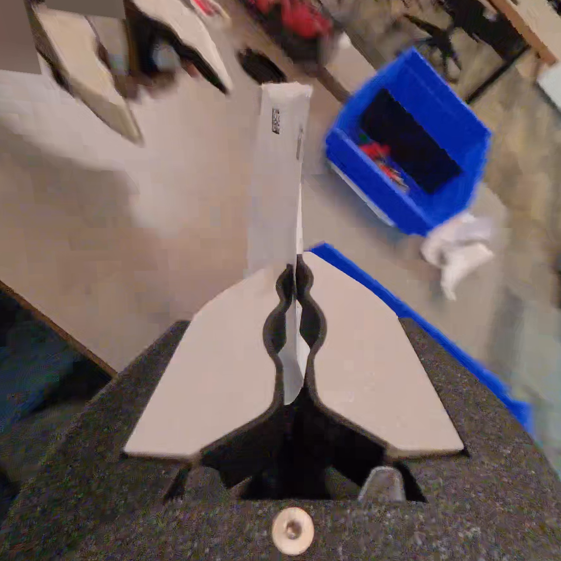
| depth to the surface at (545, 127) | 3.436 m |
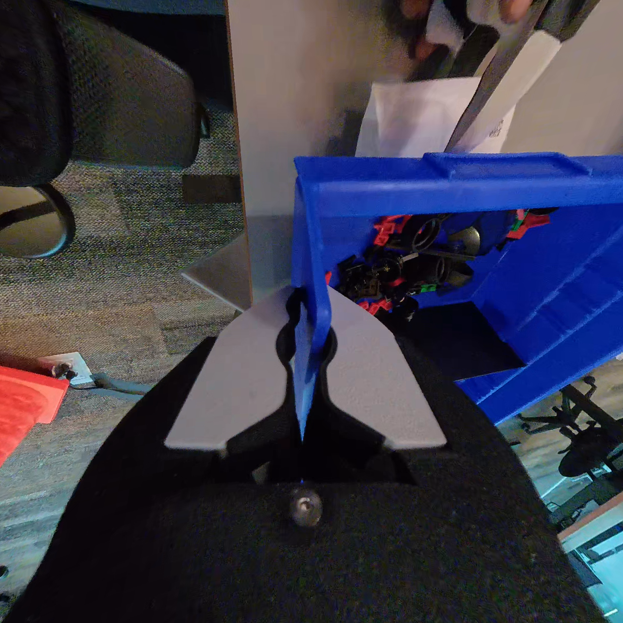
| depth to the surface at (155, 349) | 1.091 m |
